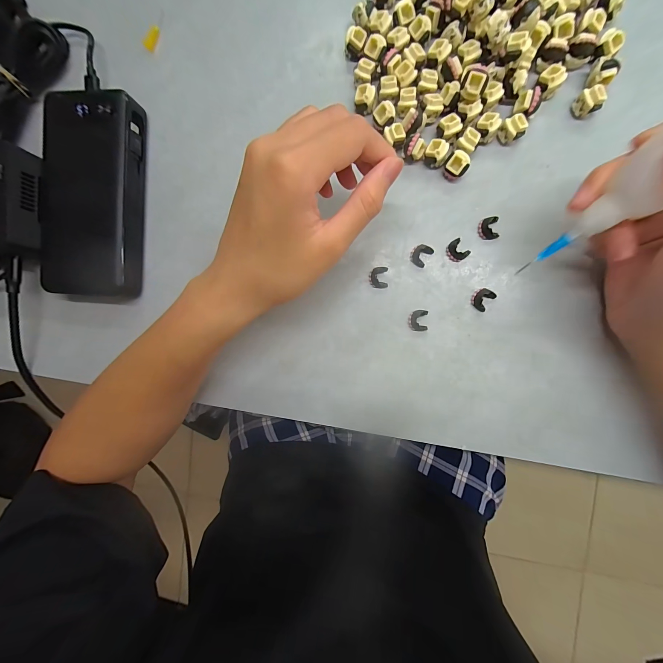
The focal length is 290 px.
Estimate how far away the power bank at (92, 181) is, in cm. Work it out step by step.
Endpoints: (96, 90), (91, 298)
True size ≈ 16.8 cm
Size in the image = √((96 − 91)² + (298 − 90)²) = 208 px
Depth = focal length × true size ÷ size in the image = 290 × 16.8 ÷ 208 = 23.4 cm
